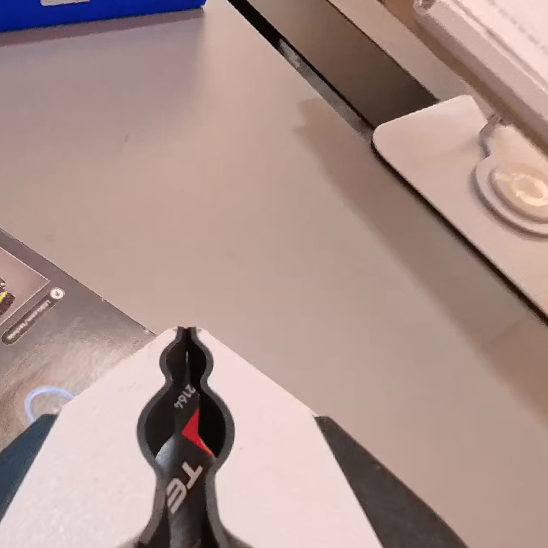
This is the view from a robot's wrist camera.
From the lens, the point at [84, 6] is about 38.2 centimeters away.
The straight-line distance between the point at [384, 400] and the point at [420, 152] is 23.5 centimeters.
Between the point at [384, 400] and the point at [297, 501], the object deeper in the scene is the point at [384, 400].
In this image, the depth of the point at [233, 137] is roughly 36.3 centimeters.
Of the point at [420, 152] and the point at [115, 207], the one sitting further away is the point at [420, 152].
